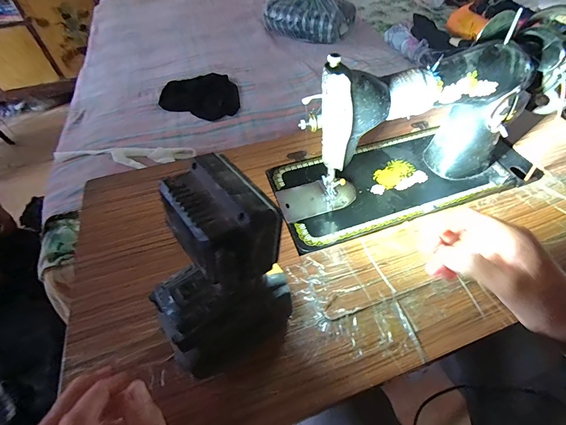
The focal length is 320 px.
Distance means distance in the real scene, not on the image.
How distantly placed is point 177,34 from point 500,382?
1484 mm

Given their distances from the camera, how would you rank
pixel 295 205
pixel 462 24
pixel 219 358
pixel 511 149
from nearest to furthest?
pixel 219 358, pixel 295 205, pixel 511 149, pixel 462 24

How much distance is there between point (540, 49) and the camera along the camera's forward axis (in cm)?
37.8

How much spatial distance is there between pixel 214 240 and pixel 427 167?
0.420 meters

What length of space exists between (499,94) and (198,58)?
3.274 feet

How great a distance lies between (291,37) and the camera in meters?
1.156

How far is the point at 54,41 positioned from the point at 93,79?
3.403 ft

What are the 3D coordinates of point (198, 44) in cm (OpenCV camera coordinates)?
(-30.7, -62.5, 122.9)

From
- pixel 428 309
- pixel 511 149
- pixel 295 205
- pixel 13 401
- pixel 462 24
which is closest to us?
pixel 428 309

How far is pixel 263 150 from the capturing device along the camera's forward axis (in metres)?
0.580

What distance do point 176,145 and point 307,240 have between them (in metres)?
0.474

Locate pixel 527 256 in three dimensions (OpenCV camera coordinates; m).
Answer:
(0.213, 0.038, 0.258)

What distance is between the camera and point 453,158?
1.551 feet

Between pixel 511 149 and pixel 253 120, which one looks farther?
pixel 253 120

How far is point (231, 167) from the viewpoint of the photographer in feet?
0.832

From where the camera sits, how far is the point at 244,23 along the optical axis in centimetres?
134.5

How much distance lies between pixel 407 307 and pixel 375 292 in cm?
4.0

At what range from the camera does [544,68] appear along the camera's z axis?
14.79 inches

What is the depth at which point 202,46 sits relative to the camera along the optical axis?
3.956 feet

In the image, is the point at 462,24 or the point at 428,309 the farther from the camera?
the point at 462,24

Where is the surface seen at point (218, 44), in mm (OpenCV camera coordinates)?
(-229, -611, 1198)

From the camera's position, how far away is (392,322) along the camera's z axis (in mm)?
347

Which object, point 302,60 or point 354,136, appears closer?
point 354,136
